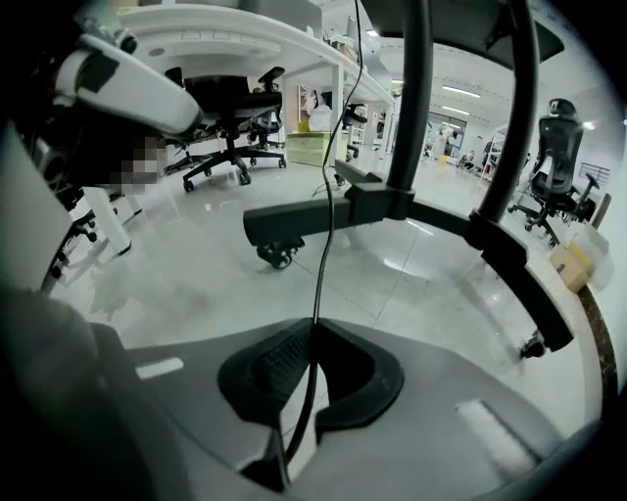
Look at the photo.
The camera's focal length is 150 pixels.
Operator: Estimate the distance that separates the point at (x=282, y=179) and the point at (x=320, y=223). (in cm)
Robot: Approximately 60.4 centimetres.
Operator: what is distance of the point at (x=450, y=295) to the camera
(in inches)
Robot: Approximately 8.5 inches.
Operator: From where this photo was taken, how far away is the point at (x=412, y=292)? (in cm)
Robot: Approximately 22.9 centimetres.
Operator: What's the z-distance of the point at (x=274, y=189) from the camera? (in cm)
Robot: Approximately 59.5 centimetres.
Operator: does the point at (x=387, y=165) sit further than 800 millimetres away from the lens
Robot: Yes.
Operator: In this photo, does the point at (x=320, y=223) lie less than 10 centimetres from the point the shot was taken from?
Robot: No.
